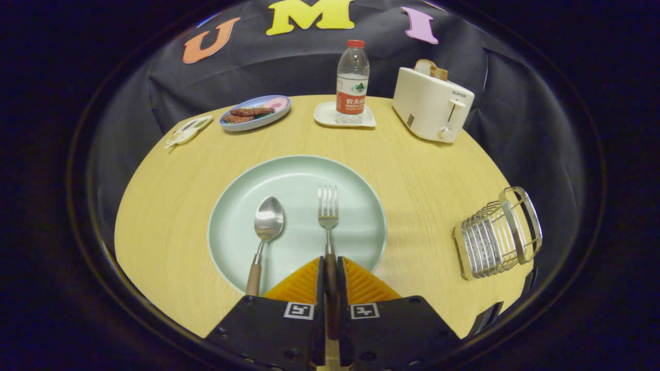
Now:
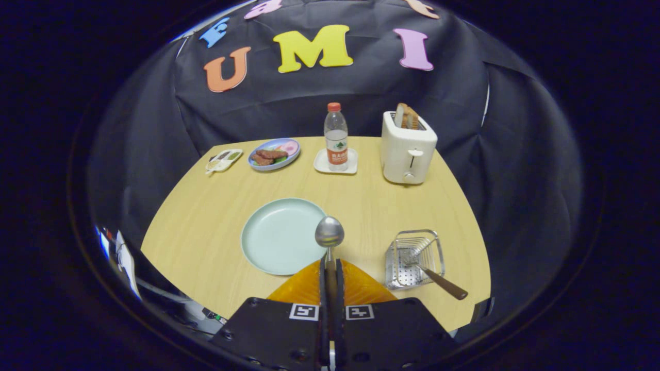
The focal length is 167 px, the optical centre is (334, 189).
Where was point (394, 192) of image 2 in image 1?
[427, 151]
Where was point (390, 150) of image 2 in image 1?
[424, 99]
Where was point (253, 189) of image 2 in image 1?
[227, 154]
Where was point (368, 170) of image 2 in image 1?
[389, 125]
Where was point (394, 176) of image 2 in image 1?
[427, 132]
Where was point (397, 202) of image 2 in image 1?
[439, 163]
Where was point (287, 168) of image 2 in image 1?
[276, 125]
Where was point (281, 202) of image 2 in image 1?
[276, 163]
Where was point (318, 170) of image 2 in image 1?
[322, 123]
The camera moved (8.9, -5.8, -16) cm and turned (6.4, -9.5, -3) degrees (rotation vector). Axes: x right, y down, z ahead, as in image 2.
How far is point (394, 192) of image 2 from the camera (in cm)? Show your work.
Same point in image 1: (427, 151)
Lens distortion: too large to triangulate
Estimated depth ~ 42.7 cm
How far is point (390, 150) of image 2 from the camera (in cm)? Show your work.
Same point in image 1: (424, 99)
Lens distortion: too large to triangulate
Estimated depth ~ 38.6 cm
